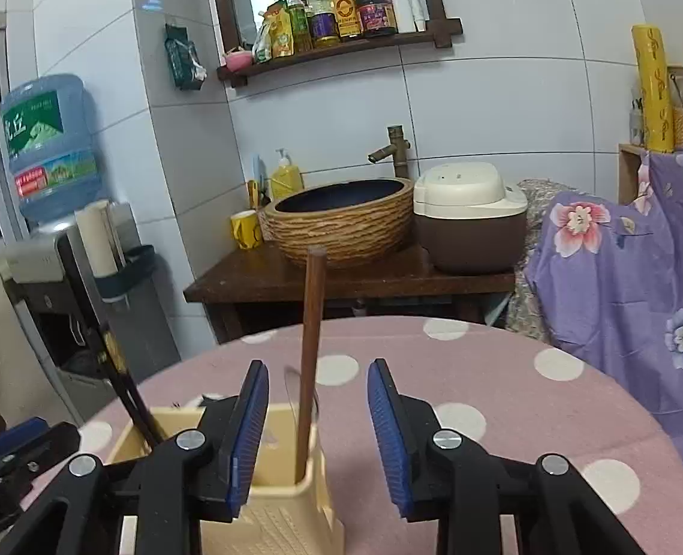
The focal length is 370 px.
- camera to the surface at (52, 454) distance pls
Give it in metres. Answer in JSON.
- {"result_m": 0.127}
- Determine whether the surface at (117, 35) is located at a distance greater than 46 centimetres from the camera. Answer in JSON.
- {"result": true}
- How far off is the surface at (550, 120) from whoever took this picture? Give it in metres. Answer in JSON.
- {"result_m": 0.920}
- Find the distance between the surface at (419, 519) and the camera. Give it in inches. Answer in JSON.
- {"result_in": 2.7}
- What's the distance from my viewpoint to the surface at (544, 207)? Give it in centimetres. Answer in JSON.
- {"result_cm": 74.2}
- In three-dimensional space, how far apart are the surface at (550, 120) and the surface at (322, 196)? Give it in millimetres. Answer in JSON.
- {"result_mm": 746}
